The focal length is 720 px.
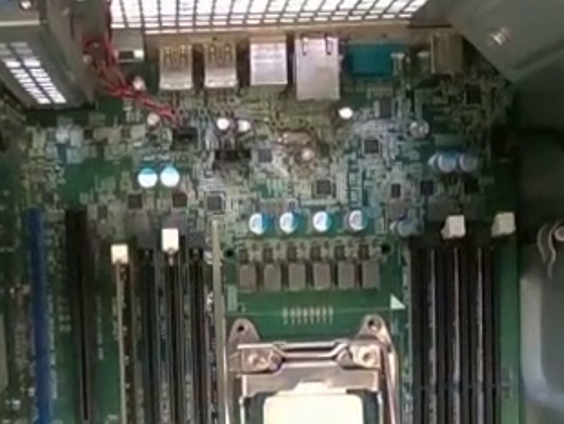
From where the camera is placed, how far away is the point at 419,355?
31.1 cm

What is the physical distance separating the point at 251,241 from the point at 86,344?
0.272 ft

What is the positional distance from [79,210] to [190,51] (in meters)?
0.078

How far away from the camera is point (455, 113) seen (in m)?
0.323

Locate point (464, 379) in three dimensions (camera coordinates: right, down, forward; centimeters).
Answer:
(7.7, 7.1, 31.3)

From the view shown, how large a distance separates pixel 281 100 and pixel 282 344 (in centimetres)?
10.2

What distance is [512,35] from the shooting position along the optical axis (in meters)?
0.250

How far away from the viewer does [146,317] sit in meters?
0.293

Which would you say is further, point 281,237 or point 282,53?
point 281,237

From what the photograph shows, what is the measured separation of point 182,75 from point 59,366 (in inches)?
5.17

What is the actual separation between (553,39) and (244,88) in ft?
0.390

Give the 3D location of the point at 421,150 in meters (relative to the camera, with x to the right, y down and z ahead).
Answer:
(0.057, -0.025, 0.320)

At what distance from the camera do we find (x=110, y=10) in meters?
0.242

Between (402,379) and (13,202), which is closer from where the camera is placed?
(13,202)

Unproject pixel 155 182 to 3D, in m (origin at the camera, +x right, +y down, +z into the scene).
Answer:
(-0.053, -0.012, 0.301)

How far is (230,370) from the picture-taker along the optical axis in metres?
0.298

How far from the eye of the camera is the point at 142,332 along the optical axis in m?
0.293

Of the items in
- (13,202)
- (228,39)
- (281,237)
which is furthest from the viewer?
(281,237)

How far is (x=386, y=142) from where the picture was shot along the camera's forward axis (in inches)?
12.52

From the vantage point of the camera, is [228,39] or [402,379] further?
[402,379]

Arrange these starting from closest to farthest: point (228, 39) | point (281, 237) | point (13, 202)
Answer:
point (13, 202) → point (228, 39) → point (281, 237)

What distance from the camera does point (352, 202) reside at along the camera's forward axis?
314 mm

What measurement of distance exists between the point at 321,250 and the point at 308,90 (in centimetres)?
6.8
